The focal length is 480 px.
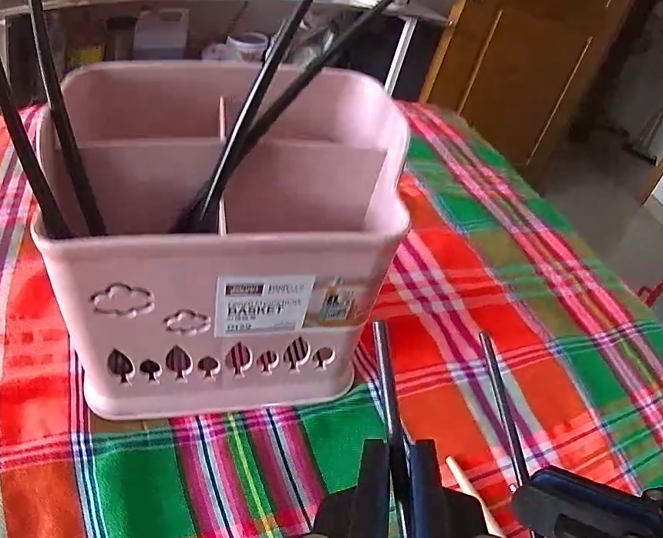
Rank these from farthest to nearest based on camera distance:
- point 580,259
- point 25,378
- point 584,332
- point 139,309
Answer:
point 580,259, point 584,332, point 25,378, point 139,309

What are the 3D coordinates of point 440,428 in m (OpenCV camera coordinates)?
(0.058, 0.086, 0.242)

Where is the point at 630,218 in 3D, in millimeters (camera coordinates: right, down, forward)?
(1627, -328, 2241)

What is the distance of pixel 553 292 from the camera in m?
0.354

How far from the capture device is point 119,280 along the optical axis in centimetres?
16.3

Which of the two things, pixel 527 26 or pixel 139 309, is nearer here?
pixel 139 309

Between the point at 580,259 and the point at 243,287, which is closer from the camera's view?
the point at 243,287

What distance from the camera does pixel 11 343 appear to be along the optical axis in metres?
0.224

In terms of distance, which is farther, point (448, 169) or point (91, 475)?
point (448, 169)

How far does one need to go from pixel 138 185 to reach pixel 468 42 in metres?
1.298

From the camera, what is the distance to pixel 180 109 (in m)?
0.213

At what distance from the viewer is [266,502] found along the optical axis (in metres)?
0.195

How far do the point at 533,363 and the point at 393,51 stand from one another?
115.5 cm

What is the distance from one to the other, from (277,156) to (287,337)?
79 millimetres

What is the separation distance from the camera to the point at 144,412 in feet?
0.702

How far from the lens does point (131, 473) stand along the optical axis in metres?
0.191

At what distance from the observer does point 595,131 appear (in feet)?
9.863

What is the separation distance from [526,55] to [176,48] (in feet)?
3.546

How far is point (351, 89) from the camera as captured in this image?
22.7 centimetres

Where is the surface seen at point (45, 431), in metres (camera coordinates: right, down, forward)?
(-0.144, 0.072, 0.193)

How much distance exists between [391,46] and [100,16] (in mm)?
837

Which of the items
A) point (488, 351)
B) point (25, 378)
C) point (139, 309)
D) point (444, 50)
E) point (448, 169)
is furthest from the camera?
point (444, 50)
